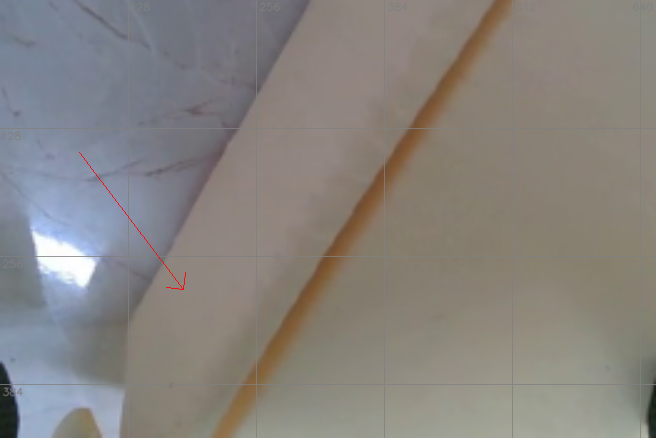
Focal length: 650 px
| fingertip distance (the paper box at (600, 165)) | 1.9 in |
